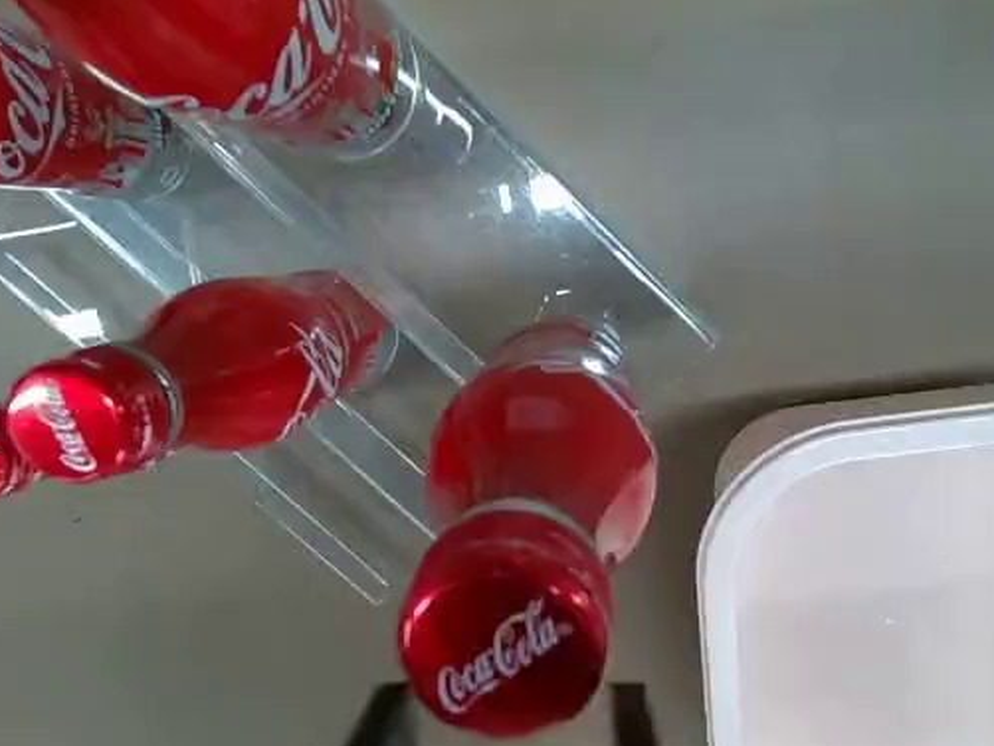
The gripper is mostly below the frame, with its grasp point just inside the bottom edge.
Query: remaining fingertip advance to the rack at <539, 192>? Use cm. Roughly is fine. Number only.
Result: 26
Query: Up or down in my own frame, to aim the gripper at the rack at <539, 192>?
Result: up
